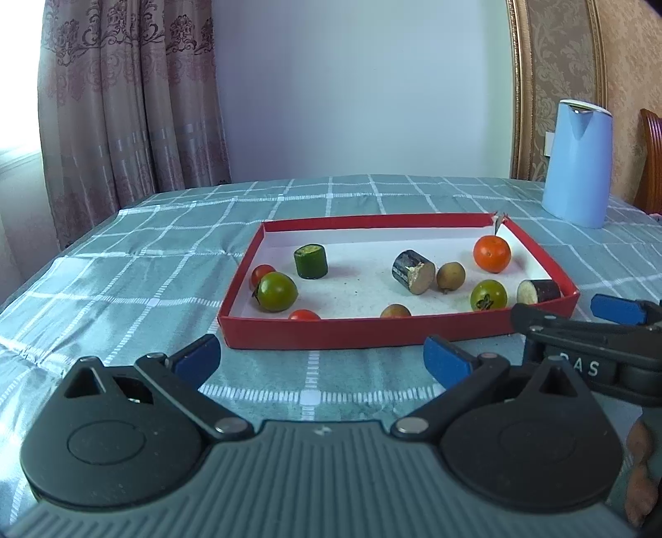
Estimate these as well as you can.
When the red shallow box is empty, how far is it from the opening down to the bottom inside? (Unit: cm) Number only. 3.2
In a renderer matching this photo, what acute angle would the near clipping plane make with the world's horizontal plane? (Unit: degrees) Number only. 59
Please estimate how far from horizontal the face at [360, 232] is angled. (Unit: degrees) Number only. 73
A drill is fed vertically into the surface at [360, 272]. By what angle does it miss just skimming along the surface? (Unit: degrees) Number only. 89
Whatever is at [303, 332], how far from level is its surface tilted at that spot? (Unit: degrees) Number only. 86
